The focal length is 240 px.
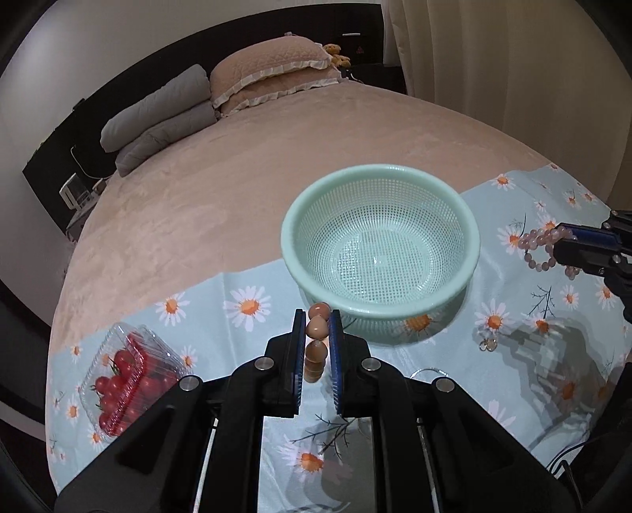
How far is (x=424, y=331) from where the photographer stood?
9.15 inches

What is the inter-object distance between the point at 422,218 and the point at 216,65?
1495 mm

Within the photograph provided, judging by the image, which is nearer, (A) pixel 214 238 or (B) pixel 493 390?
(B) pixel 493 390

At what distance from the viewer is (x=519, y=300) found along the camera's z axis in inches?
8.70

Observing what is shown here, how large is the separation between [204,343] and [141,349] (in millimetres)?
82

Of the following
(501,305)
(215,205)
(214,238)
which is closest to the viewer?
(501,305)

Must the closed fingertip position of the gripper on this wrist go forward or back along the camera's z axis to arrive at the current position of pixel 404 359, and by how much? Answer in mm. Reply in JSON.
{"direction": "forward", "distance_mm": 90}

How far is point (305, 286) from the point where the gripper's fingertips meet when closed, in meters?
0.081

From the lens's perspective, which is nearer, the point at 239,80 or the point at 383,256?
the point at 383,256

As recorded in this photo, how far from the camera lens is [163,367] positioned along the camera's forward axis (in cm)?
22.1

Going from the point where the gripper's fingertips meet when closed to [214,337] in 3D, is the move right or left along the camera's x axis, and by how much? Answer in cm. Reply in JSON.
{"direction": "left", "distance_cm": 12.1}

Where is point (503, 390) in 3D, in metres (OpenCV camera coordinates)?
(0.193, 0.137, 0.164)

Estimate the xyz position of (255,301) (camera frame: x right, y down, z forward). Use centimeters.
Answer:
(-7.4, 5.4, 28.9)

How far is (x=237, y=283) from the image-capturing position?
1.001 feet

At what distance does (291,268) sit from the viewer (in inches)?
8.83

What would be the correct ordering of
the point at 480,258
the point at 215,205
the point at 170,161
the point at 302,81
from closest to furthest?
the point at 480,258, the point at 215,205, the point at 170,161, the point at 302,81

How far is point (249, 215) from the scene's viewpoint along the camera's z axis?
402 mm

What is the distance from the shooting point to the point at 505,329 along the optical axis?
0.680 feet

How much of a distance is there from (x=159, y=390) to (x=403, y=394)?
277mm

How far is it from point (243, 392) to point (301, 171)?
457 millimetres

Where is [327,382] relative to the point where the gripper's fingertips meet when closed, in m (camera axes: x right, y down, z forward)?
(0.012, 0.090, 0.087)

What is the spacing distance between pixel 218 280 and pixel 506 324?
36.4 centimetres

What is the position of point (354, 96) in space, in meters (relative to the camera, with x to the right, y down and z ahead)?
(0.153, -0.631, 0.798)

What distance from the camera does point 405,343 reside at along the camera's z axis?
0.230 metres

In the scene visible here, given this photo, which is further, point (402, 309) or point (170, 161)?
point (170, 161)

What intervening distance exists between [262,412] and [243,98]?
4.347 feet

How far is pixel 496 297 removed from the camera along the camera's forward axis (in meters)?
0.233
